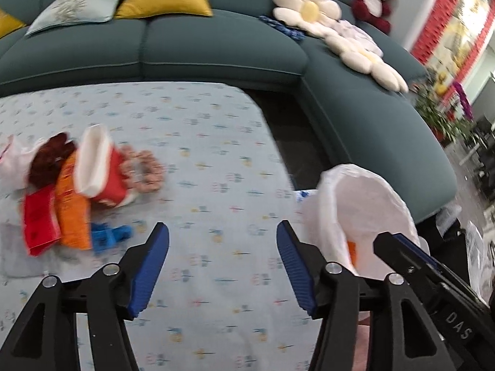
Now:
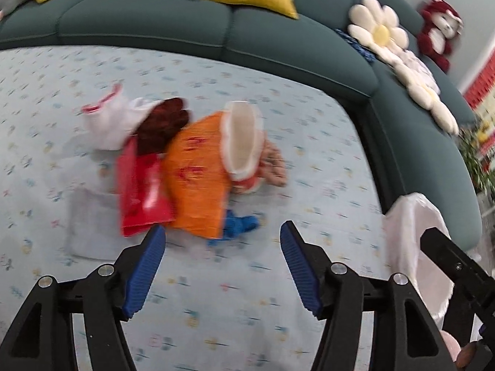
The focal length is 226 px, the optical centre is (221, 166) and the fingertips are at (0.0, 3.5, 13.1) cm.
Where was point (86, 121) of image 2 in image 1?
out of view
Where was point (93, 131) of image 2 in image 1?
[5, 177]
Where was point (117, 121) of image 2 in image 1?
[17, 165]
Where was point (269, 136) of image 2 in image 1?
[151, 144]
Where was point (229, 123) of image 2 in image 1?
[83, 147]
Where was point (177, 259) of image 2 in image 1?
[73, 270]
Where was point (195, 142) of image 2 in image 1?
[69, 169]
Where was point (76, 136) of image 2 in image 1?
[1, 182]
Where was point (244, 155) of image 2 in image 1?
[90, 174]
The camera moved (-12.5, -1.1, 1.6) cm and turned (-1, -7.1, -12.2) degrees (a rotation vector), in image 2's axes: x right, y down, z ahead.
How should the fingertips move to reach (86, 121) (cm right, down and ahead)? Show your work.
Match in image 1: out of view, so can't triangulate
Depth ≈ 20.4 cm
Right of the camera ≈ -14.2 cm
Down from the camera ≈ -4.7 cm
Offset = (right, down, depth) - fingertips = (-14.2, -4.7, 20.4) - (0.0, 3.5, 13.1) = (-14.2, -8.2, 7.3) cm
Between the fingers? no
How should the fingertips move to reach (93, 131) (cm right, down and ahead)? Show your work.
Match in image 1: (5, 177)
Lens distortion: too large to triangulate
Depth ≈ 21.6 cm
Right of the camera ≈ -13.9 cm
Down from the camera ≈ -3.8 cm
Offset = (right, down, depth) - fingertips = (-13.9, -3.8, 21.6) - (0.0, 3.5, 13.1) = (-13.9, -7.3, 8.5) cm
Between the fingers? no
